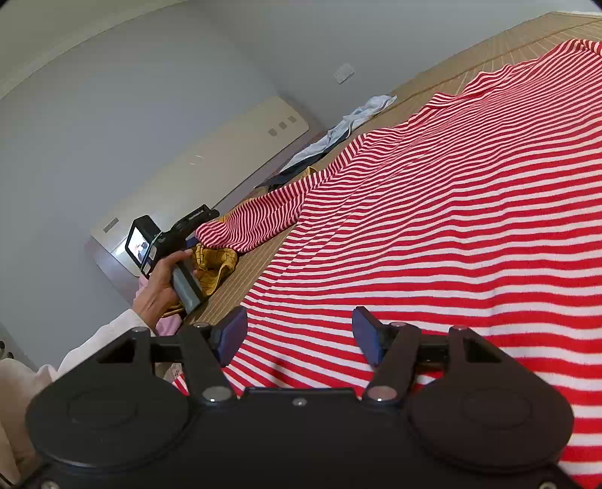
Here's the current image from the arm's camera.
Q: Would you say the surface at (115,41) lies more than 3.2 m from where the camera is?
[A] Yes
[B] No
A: [B]
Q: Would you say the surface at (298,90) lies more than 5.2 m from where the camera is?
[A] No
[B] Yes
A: [A]
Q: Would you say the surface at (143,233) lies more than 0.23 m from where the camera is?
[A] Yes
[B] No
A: [A]
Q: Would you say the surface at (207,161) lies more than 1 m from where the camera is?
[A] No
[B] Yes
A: [B]
